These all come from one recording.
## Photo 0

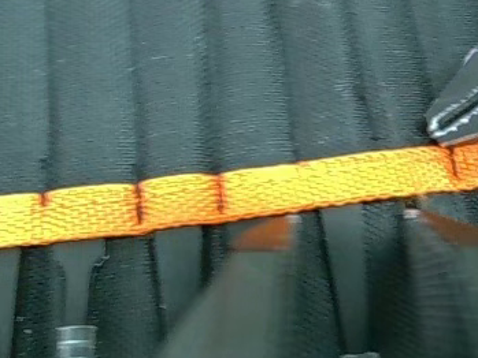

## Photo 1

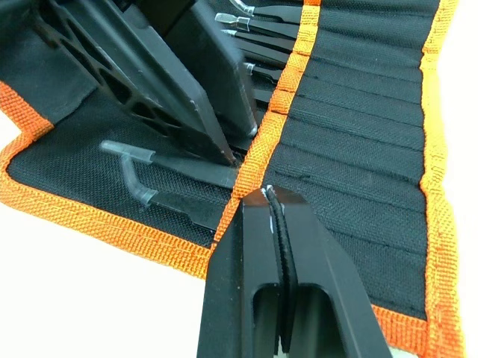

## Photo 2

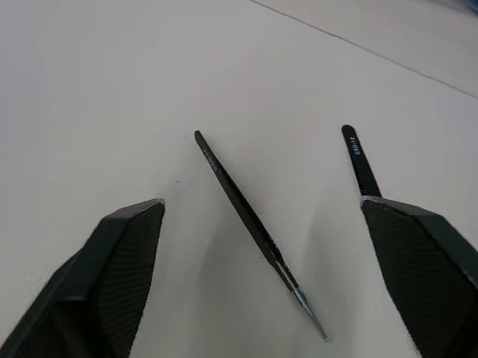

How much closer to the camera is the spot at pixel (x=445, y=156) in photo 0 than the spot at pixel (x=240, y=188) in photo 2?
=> 3.7 centimetres.
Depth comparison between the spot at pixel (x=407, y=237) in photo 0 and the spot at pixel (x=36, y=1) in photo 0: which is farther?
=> The spot at pixel (x=36, y=1) in photo 0.
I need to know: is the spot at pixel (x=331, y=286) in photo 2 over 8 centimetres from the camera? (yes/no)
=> Yes.
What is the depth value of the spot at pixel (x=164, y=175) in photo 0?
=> Around 10.4 centimetres.
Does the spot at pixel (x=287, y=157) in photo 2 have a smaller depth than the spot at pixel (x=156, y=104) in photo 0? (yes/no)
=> No.
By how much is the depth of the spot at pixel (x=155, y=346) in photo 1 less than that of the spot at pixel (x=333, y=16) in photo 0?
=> 2.6 centimetres.
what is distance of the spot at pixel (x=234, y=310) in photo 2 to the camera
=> Around 11.1 centimetres.
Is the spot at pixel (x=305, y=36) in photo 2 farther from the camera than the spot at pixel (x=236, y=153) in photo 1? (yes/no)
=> Yes.
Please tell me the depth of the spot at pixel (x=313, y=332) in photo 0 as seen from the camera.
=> Around 9.2 centimetres.
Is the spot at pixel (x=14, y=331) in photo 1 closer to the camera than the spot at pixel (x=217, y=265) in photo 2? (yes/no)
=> Yes.
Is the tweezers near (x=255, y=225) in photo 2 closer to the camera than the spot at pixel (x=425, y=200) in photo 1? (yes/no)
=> No.
